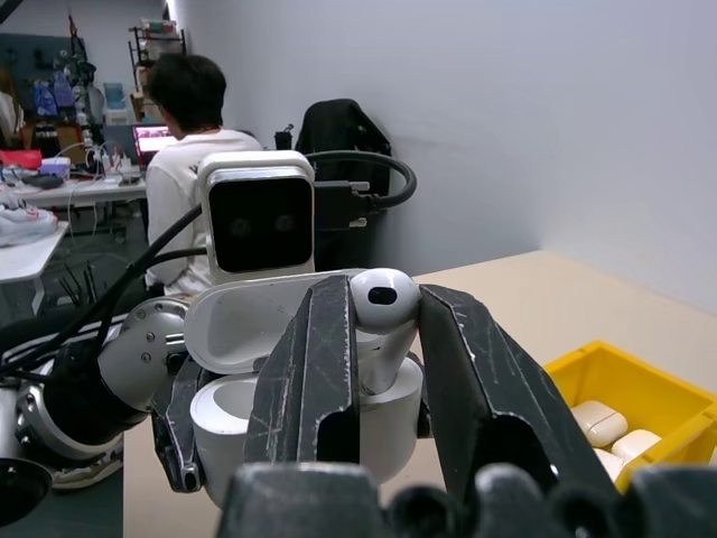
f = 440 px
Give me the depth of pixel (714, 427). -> 13.2 in.
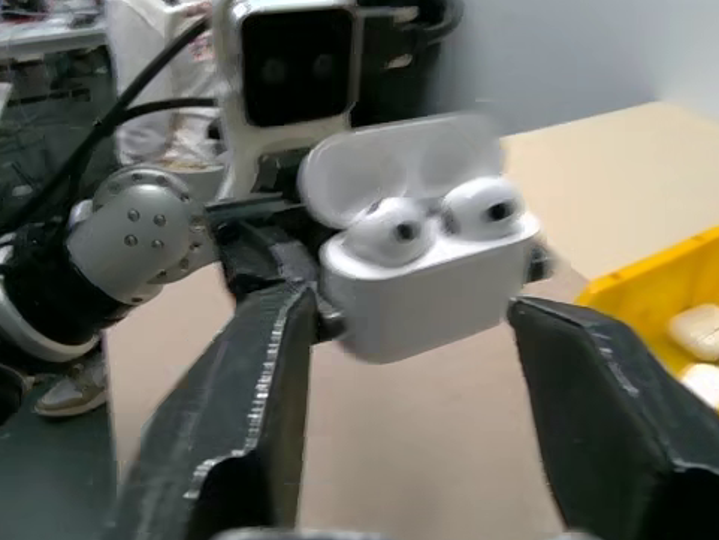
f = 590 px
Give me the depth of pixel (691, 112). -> 30.5 in.
